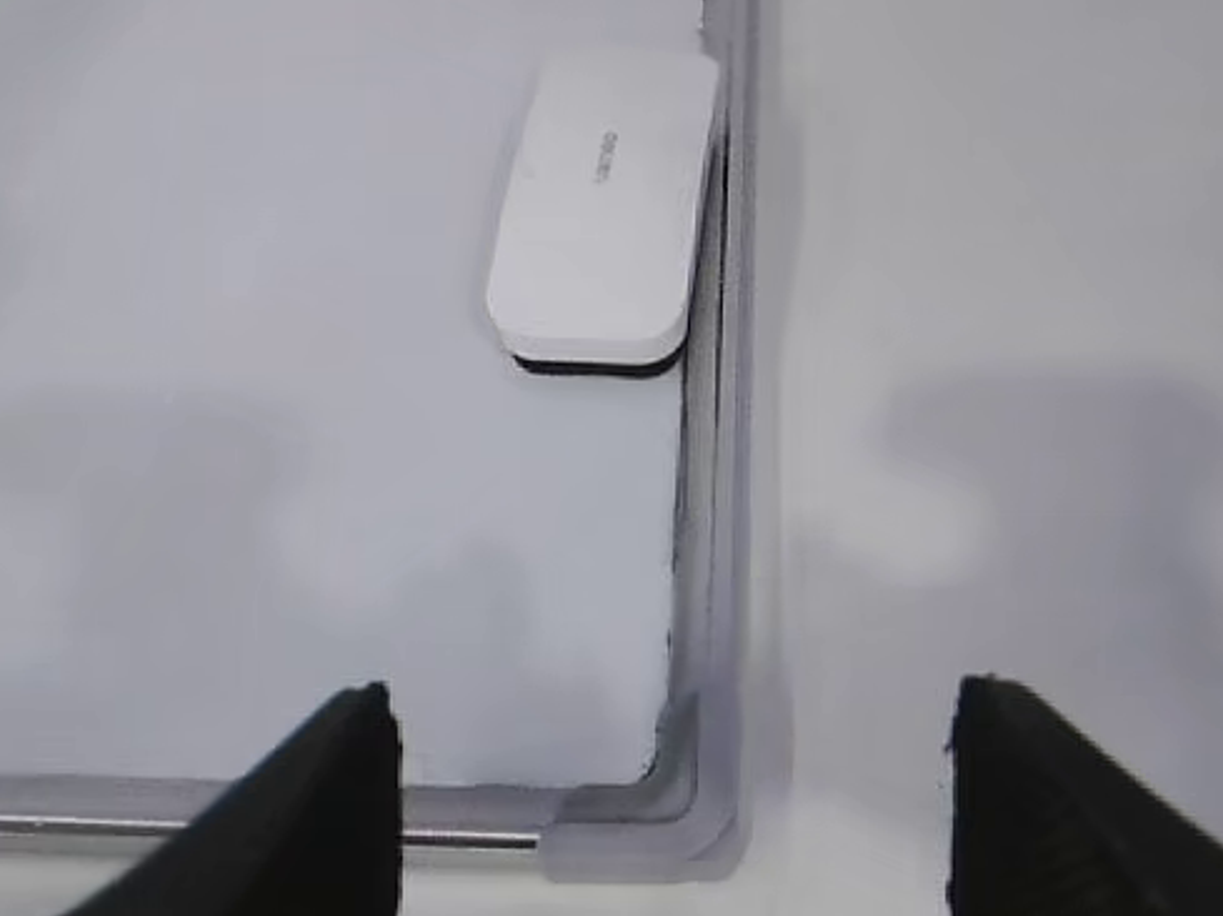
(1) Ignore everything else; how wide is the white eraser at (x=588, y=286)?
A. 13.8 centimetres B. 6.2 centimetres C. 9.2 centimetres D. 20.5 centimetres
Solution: B. 6.2 centimetres
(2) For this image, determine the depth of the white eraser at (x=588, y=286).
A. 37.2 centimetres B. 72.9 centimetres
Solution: A. 37.2 centimetres
